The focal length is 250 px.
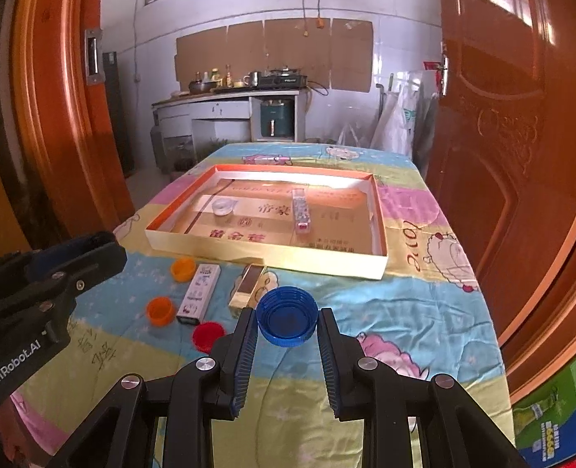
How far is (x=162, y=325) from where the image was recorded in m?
0.217

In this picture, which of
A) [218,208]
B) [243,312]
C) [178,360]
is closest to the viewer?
[243,312]

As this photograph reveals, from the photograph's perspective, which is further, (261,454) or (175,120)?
(175,120)

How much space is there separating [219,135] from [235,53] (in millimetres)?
791

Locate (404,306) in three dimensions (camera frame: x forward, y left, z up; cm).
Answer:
(23.2, -11.9, -7.2)

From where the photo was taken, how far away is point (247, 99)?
62.66 inches

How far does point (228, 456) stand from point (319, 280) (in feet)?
0.627

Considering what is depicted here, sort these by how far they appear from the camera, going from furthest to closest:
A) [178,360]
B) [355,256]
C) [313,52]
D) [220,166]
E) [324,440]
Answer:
[313,52] → [220,166] → [355,256] → [178,360] → [324,440]

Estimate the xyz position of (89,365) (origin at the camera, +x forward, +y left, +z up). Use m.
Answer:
(0.168, 0.196, -0.125)

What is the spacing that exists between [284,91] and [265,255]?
61.19 inches

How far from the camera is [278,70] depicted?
1.534 meters

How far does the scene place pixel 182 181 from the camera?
1.634ft

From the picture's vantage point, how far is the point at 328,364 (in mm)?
84

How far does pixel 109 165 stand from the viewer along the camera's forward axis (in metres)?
0.335

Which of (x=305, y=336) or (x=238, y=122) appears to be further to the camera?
(x=238, y=122)

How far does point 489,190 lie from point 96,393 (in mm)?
874

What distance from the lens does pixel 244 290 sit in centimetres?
23.6

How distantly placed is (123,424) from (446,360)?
0.239 metres

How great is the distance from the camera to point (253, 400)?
16.2cm

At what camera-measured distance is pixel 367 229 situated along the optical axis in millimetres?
337

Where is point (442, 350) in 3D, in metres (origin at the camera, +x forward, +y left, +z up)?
(0.186, -0.143, -0.105)

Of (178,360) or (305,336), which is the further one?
(178,360)

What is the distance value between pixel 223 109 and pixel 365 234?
169.8cm
